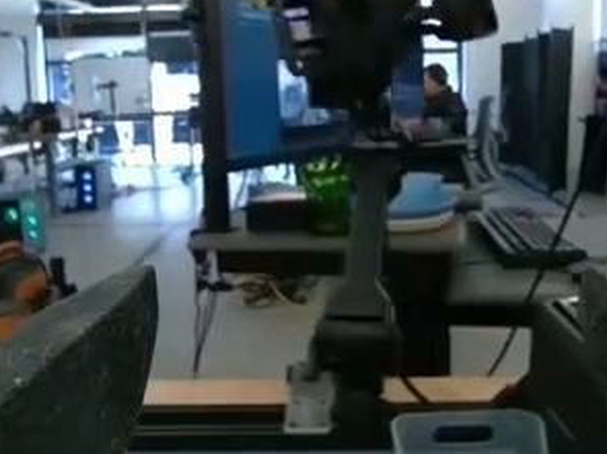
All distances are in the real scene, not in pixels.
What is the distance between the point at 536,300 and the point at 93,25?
16.801 ft

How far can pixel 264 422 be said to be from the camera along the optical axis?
2.541 feet

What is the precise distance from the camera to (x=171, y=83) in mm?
5414

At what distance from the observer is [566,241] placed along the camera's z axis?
4.033 ft

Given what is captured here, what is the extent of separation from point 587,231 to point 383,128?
70.0cm

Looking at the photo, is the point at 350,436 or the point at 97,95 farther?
the point at 97,95

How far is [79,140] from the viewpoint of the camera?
5310 mm

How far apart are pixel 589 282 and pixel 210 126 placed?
0.925 m

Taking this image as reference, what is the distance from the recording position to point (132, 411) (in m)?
0.097

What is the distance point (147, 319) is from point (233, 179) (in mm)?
1062

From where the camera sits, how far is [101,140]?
535.9 centimetres

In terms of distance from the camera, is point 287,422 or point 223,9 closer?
point 287,422

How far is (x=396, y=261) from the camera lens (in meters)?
1.035

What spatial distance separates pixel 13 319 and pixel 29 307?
0.080 m

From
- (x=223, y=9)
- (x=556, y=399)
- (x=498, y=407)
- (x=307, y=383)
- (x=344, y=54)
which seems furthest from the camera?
(x=223, y=9)

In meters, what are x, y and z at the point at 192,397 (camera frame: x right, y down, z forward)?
(-0.136, 0.209, 0.833)

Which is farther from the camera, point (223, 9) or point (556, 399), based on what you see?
point (223, 9)

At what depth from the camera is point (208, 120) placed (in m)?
0.996

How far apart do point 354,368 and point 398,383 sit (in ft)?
0.386

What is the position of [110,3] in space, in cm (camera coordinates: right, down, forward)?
(-158.3, -183.7, 536.1)

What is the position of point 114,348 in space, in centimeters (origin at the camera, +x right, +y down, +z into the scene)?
(-2.5, 1.6, 8.9)

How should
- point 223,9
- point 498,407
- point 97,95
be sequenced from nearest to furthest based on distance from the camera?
point 498,407 < point 223,9 < point 97,95

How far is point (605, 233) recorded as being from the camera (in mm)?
1305
